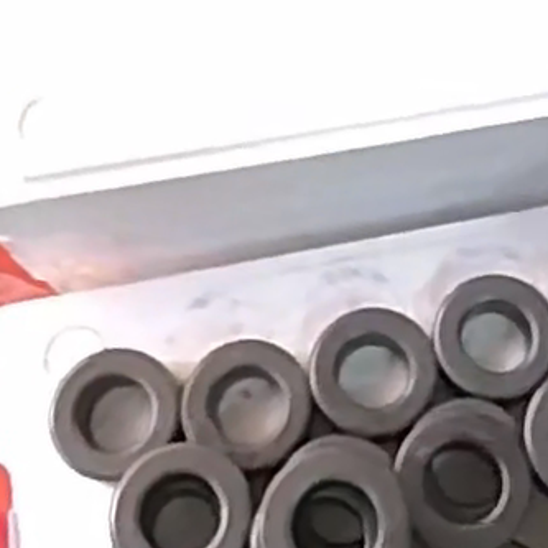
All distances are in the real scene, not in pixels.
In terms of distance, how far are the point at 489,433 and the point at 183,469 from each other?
0.14 m

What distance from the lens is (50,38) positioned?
1.741 feet

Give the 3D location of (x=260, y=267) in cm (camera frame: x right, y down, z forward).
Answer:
(-0.7, -0.4, 59.1)

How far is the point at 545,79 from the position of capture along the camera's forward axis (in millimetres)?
527

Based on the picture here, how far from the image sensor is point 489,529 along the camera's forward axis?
48.2 cm

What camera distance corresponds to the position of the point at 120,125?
1.723ft

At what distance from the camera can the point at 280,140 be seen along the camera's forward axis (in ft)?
1.72

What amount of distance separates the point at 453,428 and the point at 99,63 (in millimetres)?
238

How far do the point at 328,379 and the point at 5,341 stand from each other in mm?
169

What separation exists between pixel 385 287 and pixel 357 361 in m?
0.04

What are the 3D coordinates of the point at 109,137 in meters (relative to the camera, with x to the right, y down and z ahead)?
(-0.077, -0.065, 0.523)

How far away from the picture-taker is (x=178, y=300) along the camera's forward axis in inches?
23.00

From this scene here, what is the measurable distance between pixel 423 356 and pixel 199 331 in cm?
11.7

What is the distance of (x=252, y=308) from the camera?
1.878 feet

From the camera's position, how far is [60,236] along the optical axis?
0.57 metres

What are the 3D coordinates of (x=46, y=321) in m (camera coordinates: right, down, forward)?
(-0.116, 0.023, 0.585)

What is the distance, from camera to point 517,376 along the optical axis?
527 millimetres

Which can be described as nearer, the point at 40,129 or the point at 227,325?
the point at 40,129

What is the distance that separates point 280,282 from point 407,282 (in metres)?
0.07
